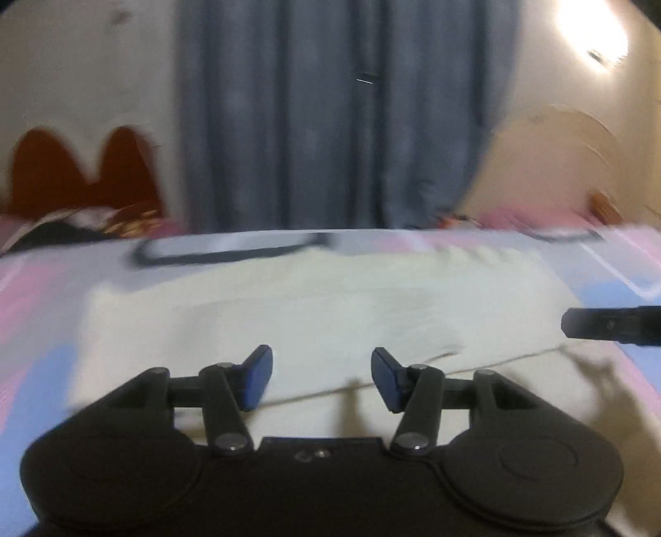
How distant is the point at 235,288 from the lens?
0.904 feet

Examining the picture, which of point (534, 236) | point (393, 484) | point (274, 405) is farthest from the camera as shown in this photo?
point (534, 236)

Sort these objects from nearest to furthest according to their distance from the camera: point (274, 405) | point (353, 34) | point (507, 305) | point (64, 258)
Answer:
point (274, 405), point (507, 305), point (64, 258), point (353, 34)

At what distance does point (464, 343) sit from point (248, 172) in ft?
3.38

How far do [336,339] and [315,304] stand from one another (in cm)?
4.4

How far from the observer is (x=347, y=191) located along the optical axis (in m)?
1.22

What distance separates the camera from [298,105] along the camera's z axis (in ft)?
3.20

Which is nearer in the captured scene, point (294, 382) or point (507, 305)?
point (294, 382)

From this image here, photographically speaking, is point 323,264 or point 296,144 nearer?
point 323,264

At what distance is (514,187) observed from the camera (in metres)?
1.27

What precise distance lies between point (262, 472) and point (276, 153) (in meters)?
1.13

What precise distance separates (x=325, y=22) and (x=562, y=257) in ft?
3.54

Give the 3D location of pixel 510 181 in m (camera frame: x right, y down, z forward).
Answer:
(0.911, -0.492, 1.248)

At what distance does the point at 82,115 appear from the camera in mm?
872

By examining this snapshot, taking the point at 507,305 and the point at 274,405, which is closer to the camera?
the point at 274,405

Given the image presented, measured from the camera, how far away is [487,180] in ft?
4.06

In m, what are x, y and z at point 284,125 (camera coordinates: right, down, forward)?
(-0.139, -0.564, 1.002)

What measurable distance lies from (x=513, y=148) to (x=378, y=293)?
54.76 inches

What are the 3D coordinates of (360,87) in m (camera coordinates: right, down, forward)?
(0.139, -0.728, 0.985)

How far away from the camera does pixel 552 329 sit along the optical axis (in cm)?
23.2

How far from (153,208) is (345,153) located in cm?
81.4

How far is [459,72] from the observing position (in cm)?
93.5

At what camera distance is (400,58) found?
89.6cm
